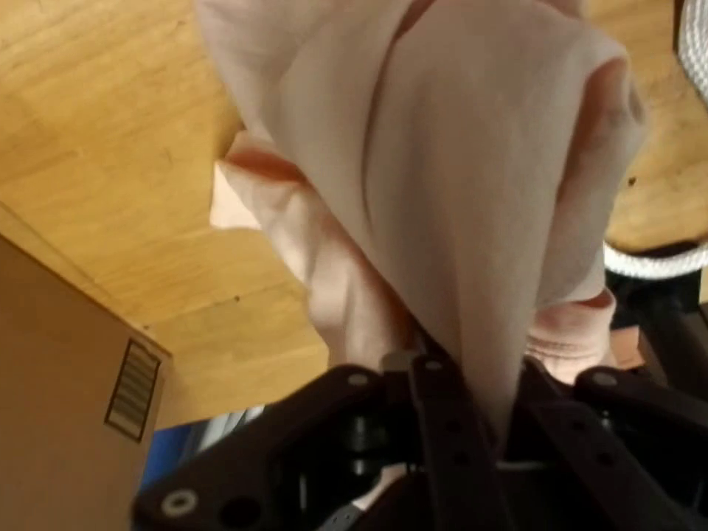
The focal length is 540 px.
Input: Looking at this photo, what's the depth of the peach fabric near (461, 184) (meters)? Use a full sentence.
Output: The camera sees the peach fabric near (461, 184) at a depth of 0.137 meters.
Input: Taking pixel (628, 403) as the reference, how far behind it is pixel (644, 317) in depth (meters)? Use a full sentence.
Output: Taking pixel (628, 403) as the reference, pixel (644, 317) is farther away by 0.287 meters.
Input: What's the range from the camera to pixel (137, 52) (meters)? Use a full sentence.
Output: Looking through the camera, pixel (137, 52) is about 0.280 meters away.
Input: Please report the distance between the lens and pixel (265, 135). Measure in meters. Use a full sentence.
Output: The distance between the lens and pixel (265, 135) is 0.288 meters.
